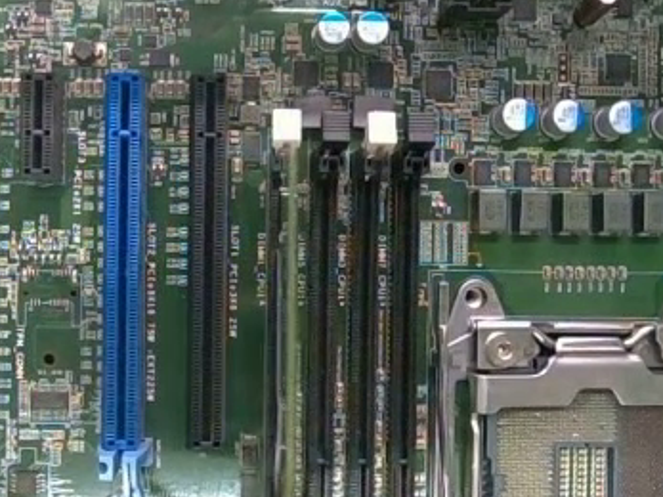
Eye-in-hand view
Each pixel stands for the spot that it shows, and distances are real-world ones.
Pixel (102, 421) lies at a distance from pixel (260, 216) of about 6 centimeters.
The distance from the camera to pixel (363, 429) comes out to 19 centimeters.
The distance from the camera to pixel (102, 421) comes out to 18 centimeters.
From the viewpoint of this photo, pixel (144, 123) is 18 centimeters away.
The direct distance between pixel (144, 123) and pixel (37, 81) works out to 3 centimeters.
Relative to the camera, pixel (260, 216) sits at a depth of 19 centimeters.
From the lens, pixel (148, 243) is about 19 centimeters away.
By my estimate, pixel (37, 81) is 17 centimeters from the camera.
